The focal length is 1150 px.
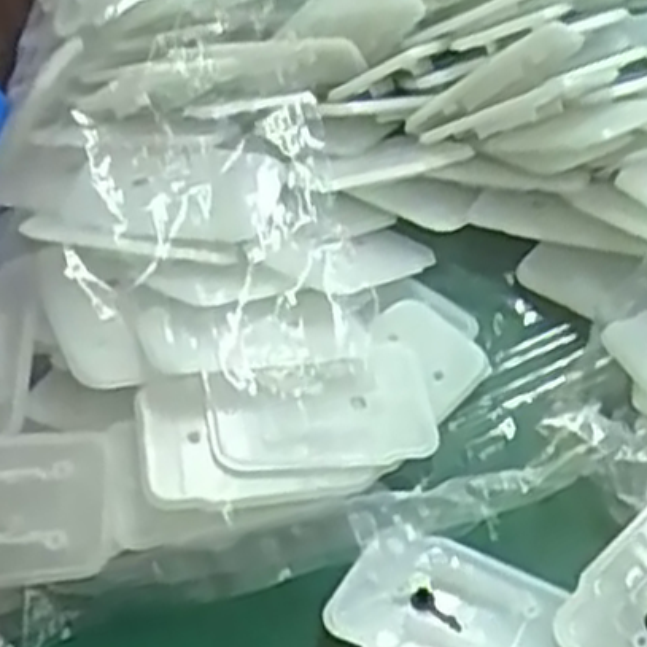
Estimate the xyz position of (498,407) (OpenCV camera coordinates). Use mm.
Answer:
(56, 27, 362)

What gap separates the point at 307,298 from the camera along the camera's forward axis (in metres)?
0.354

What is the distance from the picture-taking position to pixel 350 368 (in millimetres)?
351

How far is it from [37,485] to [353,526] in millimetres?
94

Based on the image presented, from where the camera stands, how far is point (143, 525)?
33.3cm

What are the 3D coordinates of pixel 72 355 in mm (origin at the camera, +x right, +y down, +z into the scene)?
(-77, 10, 363)

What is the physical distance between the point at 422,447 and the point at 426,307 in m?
0.054

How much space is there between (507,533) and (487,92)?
0.502ft

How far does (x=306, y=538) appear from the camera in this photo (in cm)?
33.4

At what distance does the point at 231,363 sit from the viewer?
340mm

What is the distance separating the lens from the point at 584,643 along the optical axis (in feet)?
0.996

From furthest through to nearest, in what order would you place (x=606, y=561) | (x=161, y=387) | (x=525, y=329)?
1. (x=525, y=329)
2. (x=161, y=387)
3. (x=606, y=561)

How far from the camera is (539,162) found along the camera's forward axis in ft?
1.267

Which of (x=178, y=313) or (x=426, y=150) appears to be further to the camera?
(x=426, y=150)

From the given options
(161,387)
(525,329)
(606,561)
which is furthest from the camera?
(525,329)

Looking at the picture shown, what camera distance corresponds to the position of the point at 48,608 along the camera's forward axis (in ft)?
1.115

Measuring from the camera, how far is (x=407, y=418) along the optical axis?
0.355 metres

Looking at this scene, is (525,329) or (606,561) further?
(525,329)

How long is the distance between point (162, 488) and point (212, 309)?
5.6 cm

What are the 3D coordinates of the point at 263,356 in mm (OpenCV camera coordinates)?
(-18, 10, 342)

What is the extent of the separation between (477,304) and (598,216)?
5.1cm

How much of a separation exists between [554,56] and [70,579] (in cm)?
23.4

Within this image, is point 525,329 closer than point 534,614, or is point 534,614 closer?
point 534,614
